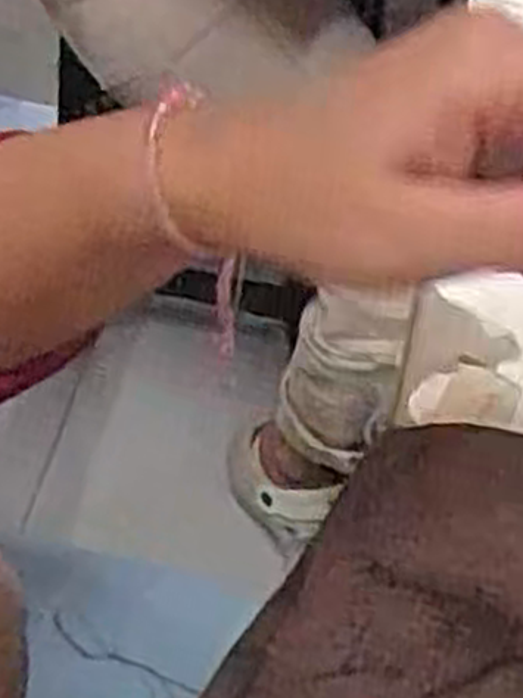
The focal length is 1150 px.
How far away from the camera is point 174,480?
1338 mm

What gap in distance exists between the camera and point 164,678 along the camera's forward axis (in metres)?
0.551

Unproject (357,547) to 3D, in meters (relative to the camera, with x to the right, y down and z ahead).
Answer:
(0.027, 0.056, 0.338)

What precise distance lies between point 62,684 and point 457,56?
0.370 meters

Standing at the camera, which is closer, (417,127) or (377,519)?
(417,127)

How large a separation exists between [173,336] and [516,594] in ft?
3.228

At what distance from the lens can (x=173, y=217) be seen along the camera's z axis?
0.985 feet

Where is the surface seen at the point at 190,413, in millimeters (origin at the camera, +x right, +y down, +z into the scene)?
(-81, 71, 1311)

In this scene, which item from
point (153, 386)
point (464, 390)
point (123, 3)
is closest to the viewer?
point (464, 390)

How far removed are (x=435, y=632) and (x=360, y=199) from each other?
5.34 inches

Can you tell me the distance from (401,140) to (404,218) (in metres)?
0.018

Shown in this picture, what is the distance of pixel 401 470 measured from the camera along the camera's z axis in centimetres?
36.3

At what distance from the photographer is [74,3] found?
864mm

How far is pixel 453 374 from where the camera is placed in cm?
41.0

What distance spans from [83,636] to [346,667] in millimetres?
234

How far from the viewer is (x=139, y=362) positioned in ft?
4.288

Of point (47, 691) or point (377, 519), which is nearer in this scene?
point (377, 519)

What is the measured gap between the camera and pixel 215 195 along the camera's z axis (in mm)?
289

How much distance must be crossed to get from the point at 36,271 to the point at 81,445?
1024 millimetres

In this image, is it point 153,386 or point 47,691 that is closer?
point 47,691

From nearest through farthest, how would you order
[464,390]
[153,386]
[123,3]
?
[464,390] → [123,3] → [153,386]

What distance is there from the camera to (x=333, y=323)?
2.789ft

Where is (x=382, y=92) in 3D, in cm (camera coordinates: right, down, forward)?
(2.8, -5.9, 26.0)
